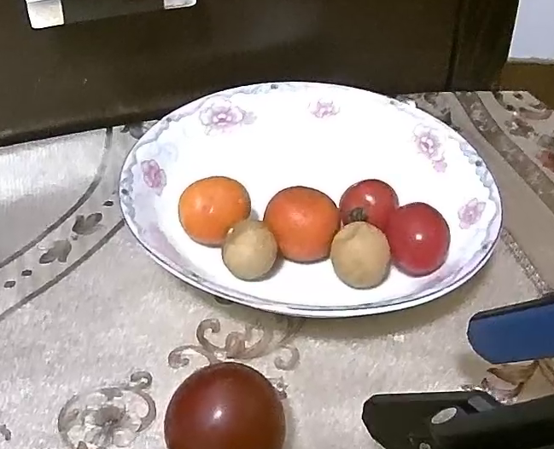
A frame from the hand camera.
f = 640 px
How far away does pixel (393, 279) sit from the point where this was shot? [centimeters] Looks like 28.3 cm.
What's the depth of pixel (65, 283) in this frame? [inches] Pixel (65, 283) sits about 11.2 in away.
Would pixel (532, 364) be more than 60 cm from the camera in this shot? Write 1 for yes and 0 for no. 0
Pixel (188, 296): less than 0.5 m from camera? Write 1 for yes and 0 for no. 1
